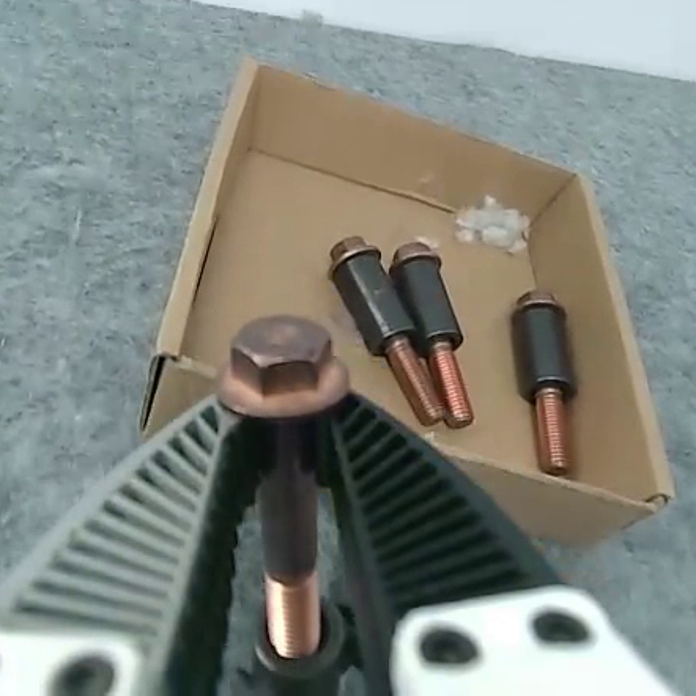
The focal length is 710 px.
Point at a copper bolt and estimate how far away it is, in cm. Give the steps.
Location: (408, 369)
Edges: (392, 338), (434, 423)
Apparent size = √((434 − 392)² + (423 − 338)²) = 95 px
Physical size ≈ 3.2 cm
Depth = focal length × physical size ÷ apparent size = 710 × 3.2 ÷ 95 = 23.9 cm
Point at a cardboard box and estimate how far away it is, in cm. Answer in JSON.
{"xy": [317, 164], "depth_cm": 31.0}
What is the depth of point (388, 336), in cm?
24.4
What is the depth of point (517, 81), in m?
0.437
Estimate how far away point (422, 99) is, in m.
0.387
